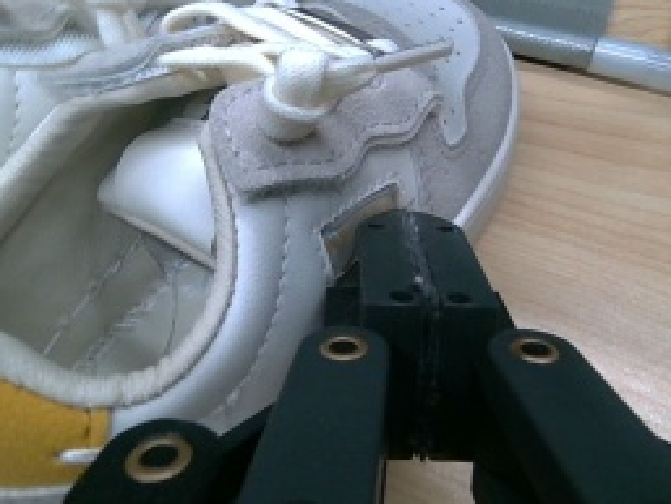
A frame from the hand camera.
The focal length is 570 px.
the spot at (x=646, y=129) range from camera: 16 centimetres.
line length the spot at (x=278, y=233) to the spot at (x=43, y=393): 4 centimetres.
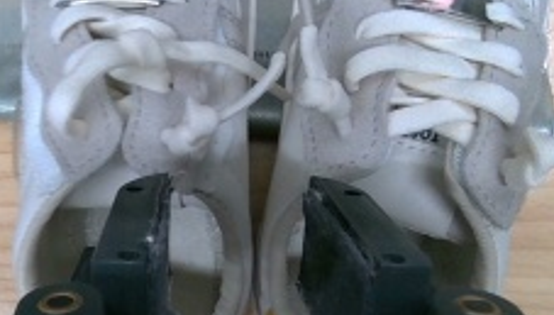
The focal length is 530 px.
the spot at (x=269, y=172) range from camera: 19 centimetres.
line length the spot at (x=386, y=177) to the spot at (x=308, y=135): 2 centimetres.
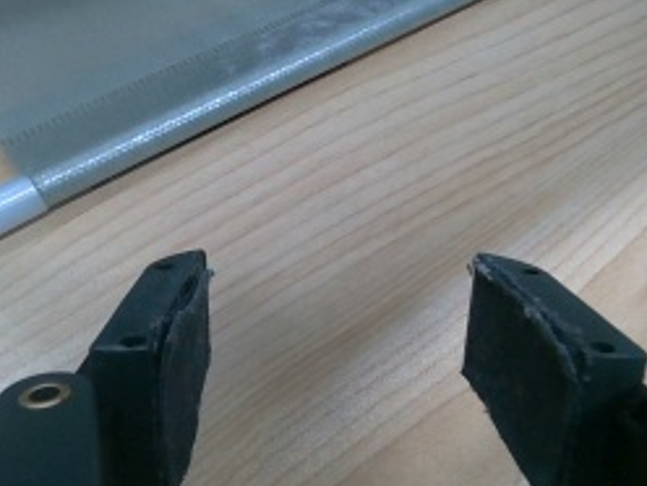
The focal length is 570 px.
the spot at (x=593, y=205) range from camera: 17 centimetres.
line length the spot at (x=293, y=484) to the spot at (x=379, y=16): 15 centimetres.
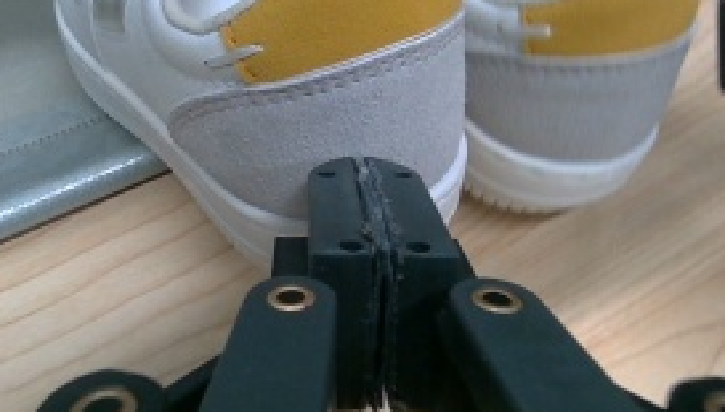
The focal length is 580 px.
the spot at (x=681, y=54) range from camera: 14 centimetres.
line length the spot at (x=43, y=386) to the spot at (x=508, y=221): 13 centimetres.
